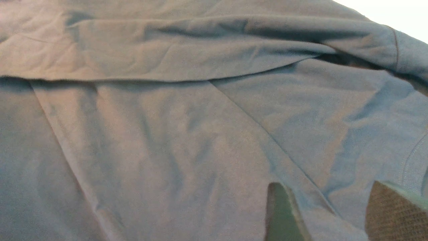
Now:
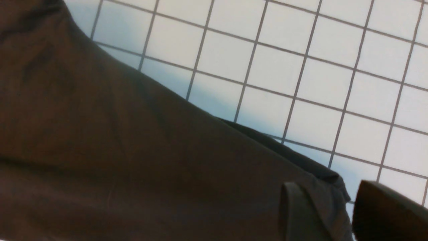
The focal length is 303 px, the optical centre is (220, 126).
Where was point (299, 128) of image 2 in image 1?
out of view
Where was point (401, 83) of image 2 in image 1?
out of view
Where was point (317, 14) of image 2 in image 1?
out of view
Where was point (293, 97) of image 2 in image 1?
out of view
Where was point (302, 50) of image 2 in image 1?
out of view
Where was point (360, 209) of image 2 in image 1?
on the gripper
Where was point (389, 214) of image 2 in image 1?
on the gripper
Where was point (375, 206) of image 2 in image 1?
on the gripper
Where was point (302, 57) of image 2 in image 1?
out of view
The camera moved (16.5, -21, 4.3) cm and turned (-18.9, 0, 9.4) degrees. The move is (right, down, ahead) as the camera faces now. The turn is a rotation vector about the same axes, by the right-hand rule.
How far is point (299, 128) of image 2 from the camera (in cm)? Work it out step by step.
Same point in image 1: out of view, so can't triangulate
Depth by eye ~ 27.8 cm
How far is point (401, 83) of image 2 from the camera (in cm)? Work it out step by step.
Same point in image 1: out of view, so can't triangulate
Depth by eye ~ 28.1 cm
